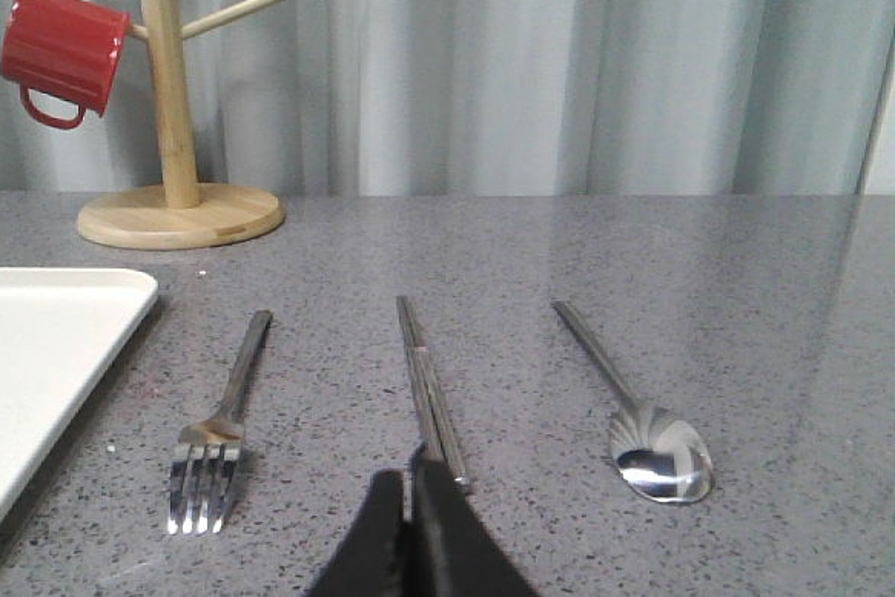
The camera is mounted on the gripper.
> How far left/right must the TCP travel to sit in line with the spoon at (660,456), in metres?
0.097 metres right.
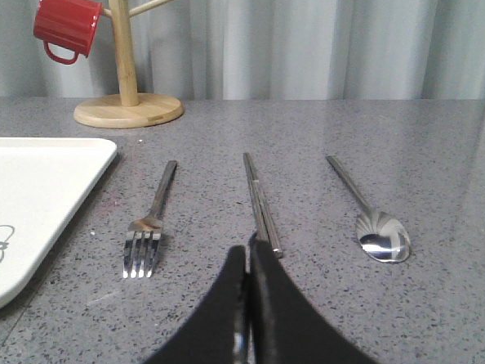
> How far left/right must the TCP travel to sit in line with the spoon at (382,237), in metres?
0.098 metres right.
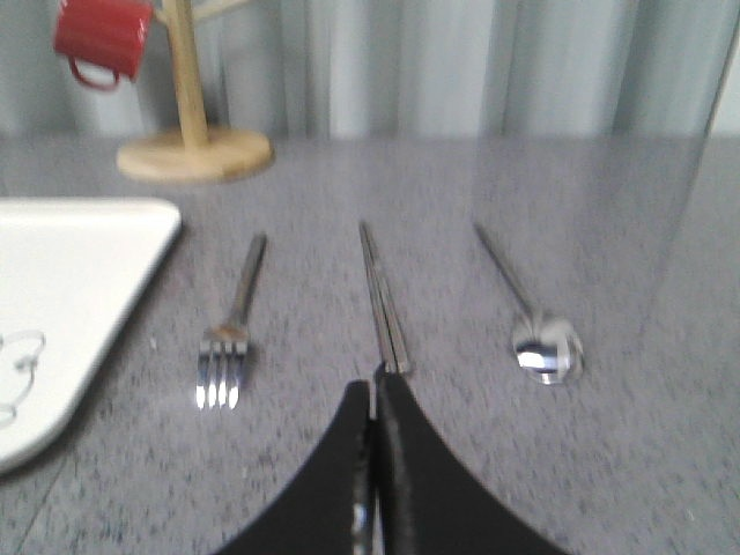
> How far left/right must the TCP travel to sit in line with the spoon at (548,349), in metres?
0.094 metres right.
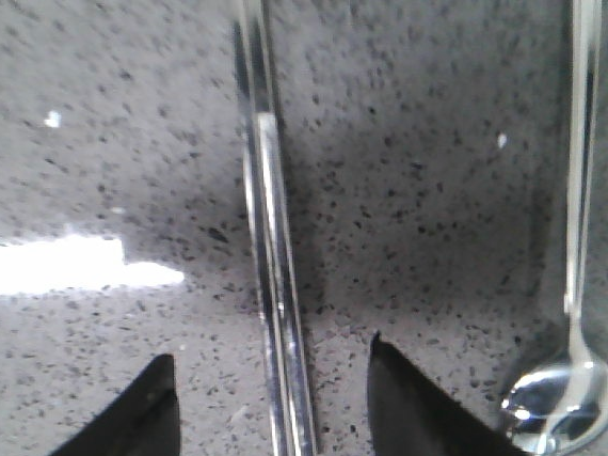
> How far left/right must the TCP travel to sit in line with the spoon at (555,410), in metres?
0.089 metres right.
